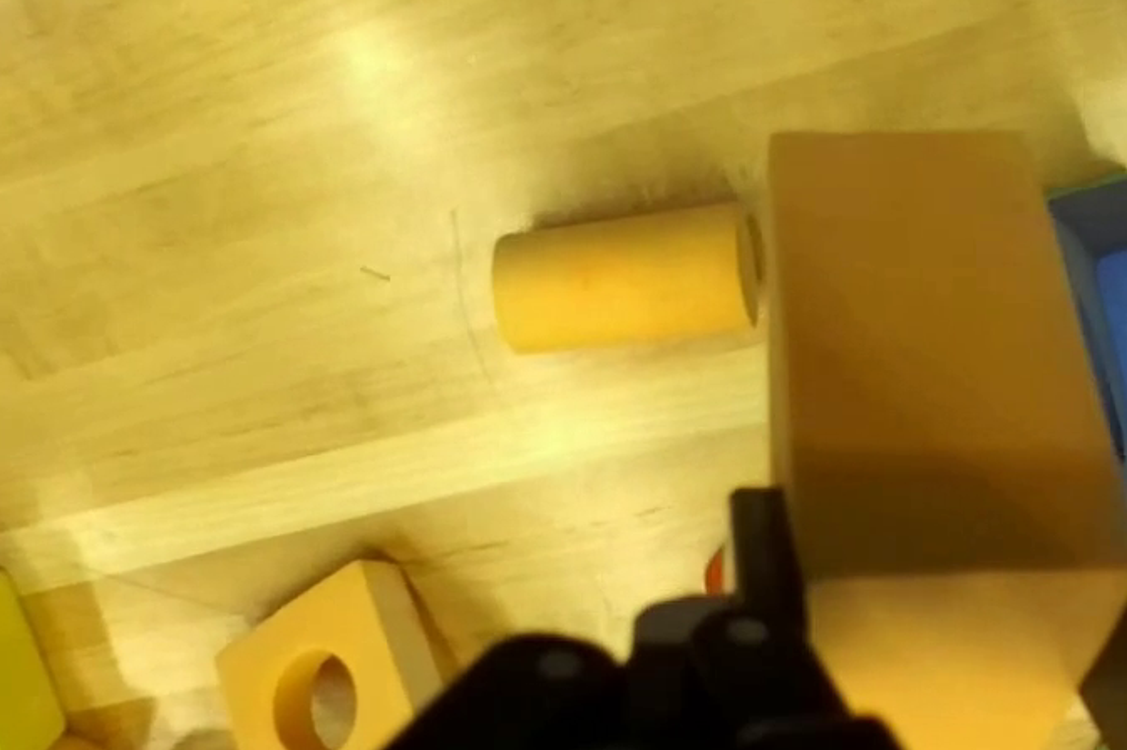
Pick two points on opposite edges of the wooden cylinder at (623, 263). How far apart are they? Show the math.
Actual size ≈ 3.8 cm
Endpoints: (618, 219), (634, 345)
Size in the image = √((634 − 618)² + (345 − 219)²) = 127 px
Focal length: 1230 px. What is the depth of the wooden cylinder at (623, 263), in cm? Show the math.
Depth = focal length × actual size ÷ size in the image = 1230 × 3.8 ÷ 127 = 36.8 cm
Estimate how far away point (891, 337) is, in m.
0.147
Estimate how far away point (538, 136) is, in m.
0.386
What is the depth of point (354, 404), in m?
0.425
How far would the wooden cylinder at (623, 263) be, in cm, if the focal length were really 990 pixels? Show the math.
Depth = focal length × actual size ÷ size in the image = 990 × 3.8 ÷ 127 = 29.6 cm
